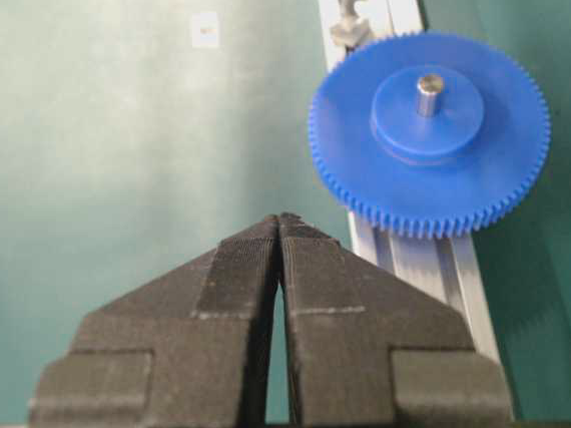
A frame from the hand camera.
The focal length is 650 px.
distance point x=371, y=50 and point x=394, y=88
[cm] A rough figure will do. 4 cm.
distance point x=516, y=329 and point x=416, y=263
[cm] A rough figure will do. 6 cm.
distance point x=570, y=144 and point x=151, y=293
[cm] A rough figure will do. 32 cm.
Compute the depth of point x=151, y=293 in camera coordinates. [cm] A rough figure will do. 10 cm.
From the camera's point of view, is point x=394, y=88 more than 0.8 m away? No.
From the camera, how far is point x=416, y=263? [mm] 324 mm.
